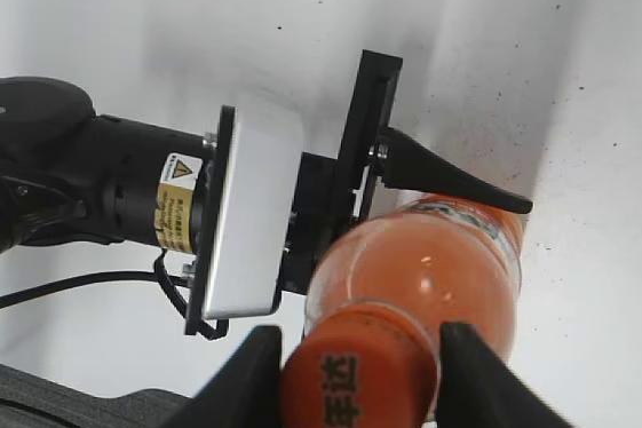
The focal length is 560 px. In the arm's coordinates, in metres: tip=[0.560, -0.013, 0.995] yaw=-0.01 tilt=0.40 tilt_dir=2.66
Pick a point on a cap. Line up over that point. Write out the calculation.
Cap: at (357, 407)
Where the gripper would land: (363, 366)
Offset right in the image ≈ 0.005 m
Offset up in the image ≈ 0.001 m
Image right, in the arm's axes = (cos(yaw), sin(yaw)) = (cos(-0.01), sin(-0.01)) = (1.000, -0.010)
Image up, in the arm's axes = (-sin(yaw), cos(yaw)) = (0.010, 1.000)
Move = offset right * image right + offset up * image up = 0.005 * (1.000, -0.010) + 0.001 * (0.010, 1.000) = (0.005, 0.001) m
New position = tip + move = (0.560, -0.013) + (0.005, 0.001) = (0.565, -0.012) m
Length of the move = sqrt(0.005^2 + 0.001^2) = 0.005 m
Lined up before the move (within 0.02 m)? 0.005 < 0.02, so yes
